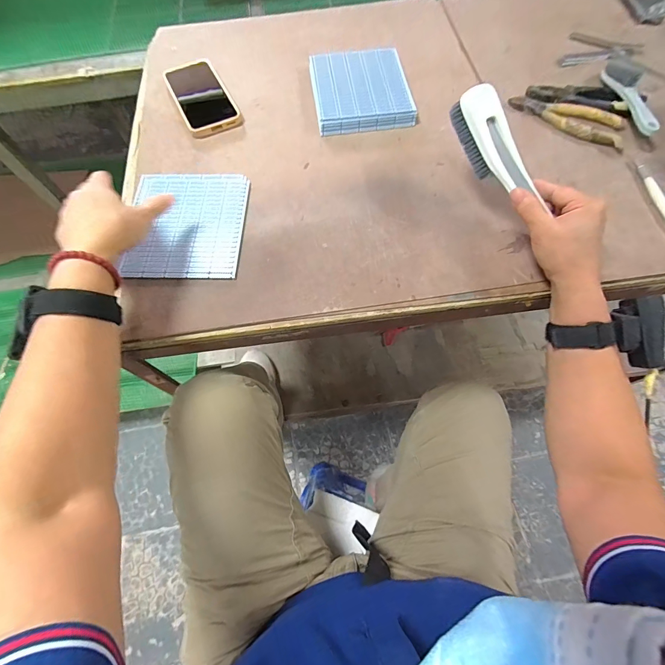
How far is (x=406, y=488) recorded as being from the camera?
515mm

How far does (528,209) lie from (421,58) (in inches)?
15.58

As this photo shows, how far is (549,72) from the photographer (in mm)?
547

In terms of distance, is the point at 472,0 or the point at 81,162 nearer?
the point at 472,0

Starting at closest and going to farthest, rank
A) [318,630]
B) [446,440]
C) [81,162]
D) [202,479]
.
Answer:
[318,630]
[202,479]
[446,440]
[81,162]

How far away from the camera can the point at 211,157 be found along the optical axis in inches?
19.01

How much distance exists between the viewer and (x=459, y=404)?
1.859ft

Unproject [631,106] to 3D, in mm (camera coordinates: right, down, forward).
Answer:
(415, -314, 474)

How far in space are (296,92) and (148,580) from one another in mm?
1221

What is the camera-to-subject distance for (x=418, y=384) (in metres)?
0.870

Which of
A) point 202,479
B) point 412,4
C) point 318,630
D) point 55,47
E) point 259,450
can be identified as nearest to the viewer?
point 318,630

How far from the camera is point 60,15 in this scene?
0.807 meters

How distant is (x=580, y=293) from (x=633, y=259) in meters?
0.135

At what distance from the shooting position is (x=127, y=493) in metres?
1.025

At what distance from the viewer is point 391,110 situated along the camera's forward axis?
497 millimetres

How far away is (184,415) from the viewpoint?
37.2cm

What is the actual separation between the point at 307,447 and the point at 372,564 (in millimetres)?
672

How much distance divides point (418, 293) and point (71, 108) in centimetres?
241.6

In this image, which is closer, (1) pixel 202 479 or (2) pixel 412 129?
(1) pixel 202 479

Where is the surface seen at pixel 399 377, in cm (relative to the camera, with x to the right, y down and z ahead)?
(17.2, 11.5, 87.3)

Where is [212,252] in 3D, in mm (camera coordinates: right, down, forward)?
(-144, -96, 411)

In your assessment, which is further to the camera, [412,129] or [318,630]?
[412,129]

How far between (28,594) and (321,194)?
44.9 cm
